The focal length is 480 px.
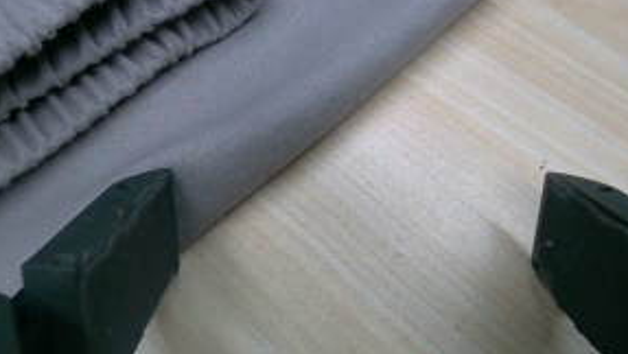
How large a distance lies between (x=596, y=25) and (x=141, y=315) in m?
0.139

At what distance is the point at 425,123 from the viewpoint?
0.120 m

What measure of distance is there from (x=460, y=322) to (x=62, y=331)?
73 millimetres

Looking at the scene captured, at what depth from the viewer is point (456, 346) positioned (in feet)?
0.314

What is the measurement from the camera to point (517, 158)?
11.5cm

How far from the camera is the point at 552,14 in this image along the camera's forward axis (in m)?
0.136

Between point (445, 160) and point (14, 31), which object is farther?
point (445, 160)

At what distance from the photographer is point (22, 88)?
0.091m

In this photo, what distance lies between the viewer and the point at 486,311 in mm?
99

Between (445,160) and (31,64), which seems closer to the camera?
(31,64)

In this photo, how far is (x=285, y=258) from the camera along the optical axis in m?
0.104

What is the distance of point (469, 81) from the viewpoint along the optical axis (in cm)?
12.6

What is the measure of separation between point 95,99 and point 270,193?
4.2cm

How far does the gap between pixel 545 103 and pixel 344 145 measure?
54mm

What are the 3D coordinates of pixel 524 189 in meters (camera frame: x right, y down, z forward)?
(0.049, 0.003, 0.111)

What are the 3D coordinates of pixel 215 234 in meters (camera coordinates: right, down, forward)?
(-0.021, 0.012, 0.101)

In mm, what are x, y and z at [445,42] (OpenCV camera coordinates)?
(37, -38, 132)

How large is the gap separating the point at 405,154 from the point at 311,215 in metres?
0.028

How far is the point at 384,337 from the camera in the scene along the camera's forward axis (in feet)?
0.317
